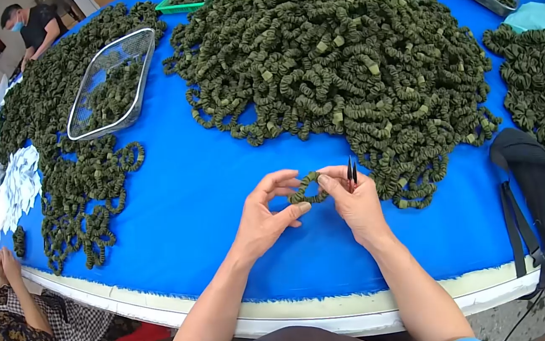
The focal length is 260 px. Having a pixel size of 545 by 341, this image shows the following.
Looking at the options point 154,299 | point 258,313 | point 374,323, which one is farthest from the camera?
point 154,299

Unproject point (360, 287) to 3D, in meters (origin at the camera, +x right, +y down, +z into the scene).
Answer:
(0.136, 0.183, 0.358)

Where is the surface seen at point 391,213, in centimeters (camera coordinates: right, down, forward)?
(19.9, 7.1, 39.5)

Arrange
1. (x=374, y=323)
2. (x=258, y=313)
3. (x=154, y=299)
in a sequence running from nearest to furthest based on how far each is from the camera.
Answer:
(x=374, y=323)
(x=258, y=313)
(x=154, y=299)

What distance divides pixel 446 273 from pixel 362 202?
0.21 metres

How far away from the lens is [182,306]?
1.307 ft

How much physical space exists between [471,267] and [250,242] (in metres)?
0.37

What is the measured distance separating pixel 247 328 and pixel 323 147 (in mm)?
343

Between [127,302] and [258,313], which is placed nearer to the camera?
[258,313]

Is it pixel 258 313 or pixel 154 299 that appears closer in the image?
pixel 258 313

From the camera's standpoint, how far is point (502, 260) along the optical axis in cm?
30.3

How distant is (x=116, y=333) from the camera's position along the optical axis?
2.364 ft

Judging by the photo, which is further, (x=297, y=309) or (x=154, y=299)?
(x=154, y=299)

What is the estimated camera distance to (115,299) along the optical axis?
1.397 ft

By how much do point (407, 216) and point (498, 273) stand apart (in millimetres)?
216

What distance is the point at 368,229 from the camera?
312 millimetres

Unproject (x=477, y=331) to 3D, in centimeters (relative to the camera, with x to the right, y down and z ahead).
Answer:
(102.0, 80.3, 78.9)

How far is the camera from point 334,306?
13.91 inches

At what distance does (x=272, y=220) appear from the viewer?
336mm

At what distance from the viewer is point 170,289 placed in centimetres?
41.9

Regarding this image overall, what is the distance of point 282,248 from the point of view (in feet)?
1.35

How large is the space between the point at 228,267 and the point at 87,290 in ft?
1.39

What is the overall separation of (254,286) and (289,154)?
0.788 feet
